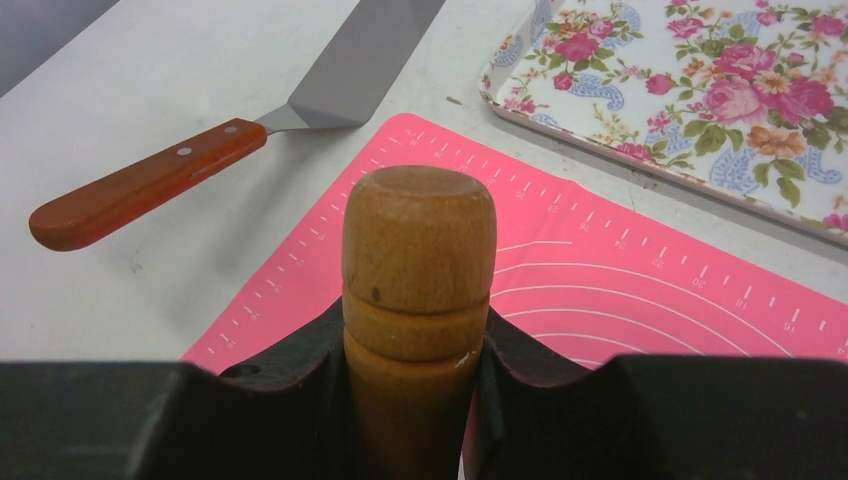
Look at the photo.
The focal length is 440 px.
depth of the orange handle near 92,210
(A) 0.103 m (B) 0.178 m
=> B
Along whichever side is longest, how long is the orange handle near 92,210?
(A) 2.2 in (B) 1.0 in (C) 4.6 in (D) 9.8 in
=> C
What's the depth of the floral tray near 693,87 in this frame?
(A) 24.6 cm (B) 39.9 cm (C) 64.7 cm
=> A
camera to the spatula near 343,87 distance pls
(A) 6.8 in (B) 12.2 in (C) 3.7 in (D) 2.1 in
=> B
